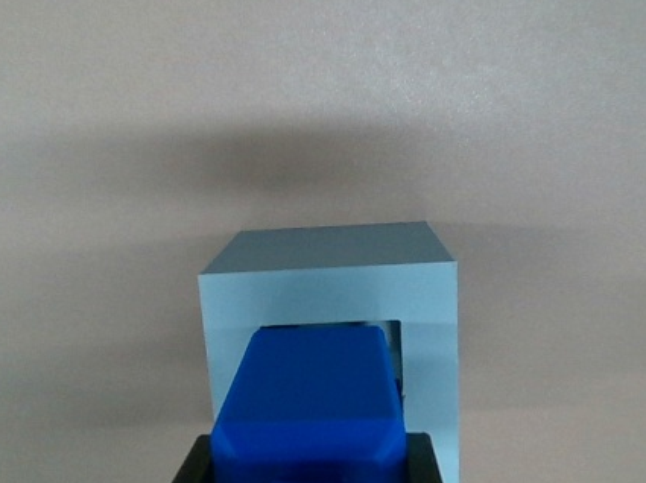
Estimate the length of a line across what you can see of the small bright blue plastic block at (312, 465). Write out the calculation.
Real span ≈ 4.3 cm
Endpoints: (217, 469), (404, 463)
Span in the image = √((404 - 217)² + (469 - 463)²) = 187 px
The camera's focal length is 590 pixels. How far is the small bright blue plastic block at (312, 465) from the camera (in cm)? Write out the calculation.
Distance = focal length · real span / span in the image = 590 · 4.3 / 187 = 13.6 cm
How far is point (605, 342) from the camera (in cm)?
29.6
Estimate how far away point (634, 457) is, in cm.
31.1
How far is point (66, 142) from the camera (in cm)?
27.0
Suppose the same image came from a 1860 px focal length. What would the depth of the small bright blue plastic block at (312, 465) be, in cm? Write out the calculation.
Distance = focal length · real span / span in the image = 1860 · 4.3 / 187 = 42.8 cm
